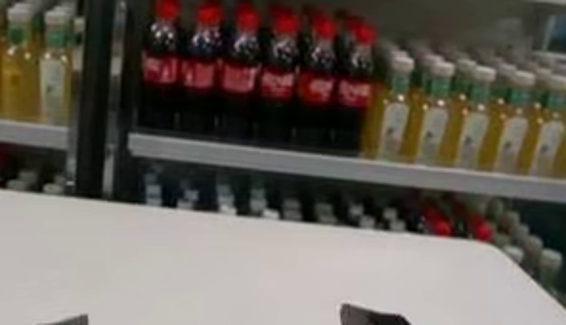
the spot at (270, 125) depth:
118.4cm
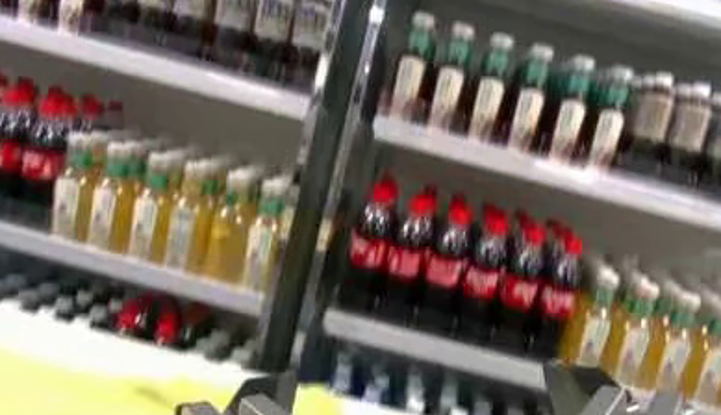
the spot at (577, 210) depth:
104.5cm
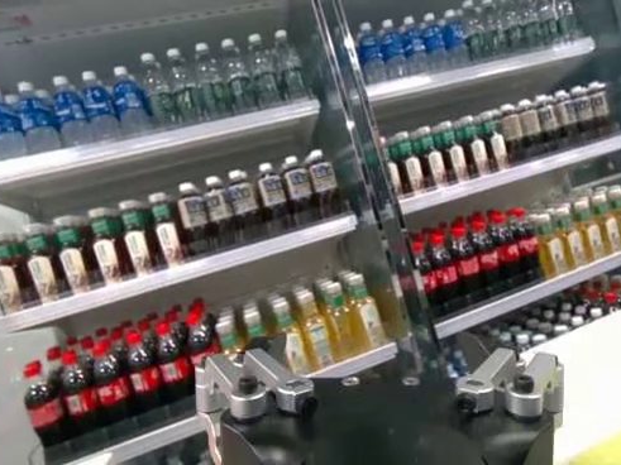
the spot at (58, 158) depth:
105.8cm
